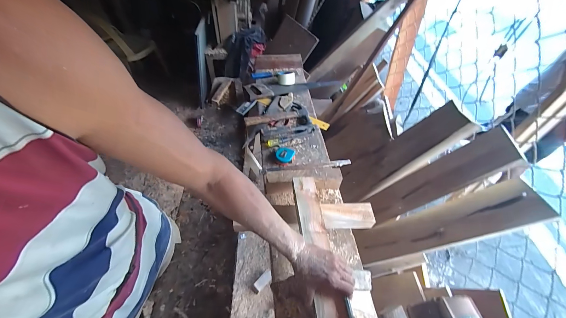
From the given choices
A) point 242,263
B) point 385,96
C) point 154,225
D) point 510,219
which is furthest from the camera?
point 385,96

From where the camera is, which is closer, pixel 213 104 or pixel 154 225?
pixel 154 225

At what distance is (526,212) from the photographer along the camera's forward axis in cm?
78.1

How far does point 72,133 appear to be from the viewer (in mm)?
206

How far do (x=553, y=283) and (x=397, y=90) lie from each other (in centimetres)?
118.0

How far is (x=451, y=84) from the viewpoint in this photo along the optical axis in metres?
1.175

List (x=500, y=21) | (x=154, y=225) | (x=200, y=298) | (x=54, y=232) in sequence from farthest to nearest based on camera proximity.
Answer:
(x=500, y=21) → (x=200, y=298) → (x=154, y=225) → (x=54, y=232)

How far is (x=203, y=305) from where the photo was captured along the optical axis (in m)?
0.672

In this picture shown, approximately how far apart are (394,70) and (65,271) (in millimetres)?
1770

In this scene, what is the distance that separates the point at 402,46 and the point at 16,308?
1.829 meters

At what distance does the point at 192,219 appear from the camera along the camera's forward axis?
0.826m

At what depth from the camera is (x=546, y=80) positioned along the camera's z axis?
31.33 inches

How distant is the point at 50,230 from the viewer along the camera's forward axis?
240mm

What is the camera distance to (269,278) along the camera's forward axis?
4.307ft

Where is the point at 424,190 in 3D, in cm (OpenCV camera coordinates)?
(61.2, 13.6, 105.2)

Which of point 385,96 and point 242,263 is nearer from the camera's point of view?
point 242,263

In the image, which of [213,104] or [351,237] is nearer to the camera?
[351,237]

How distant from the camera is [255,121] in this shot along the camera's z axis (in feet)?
3.294

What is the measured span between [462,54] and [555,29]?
14.53 inches

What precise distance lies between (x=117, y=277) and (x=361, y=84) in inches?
62.56

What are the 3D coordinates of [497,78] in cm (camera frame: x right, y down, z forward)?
(81.3, -30.4, 92.2)

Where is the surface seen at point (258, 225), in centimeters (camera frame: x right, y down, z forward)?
(-4.9, 13.1, 47.9)

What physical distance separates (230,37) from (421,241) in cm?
176.1
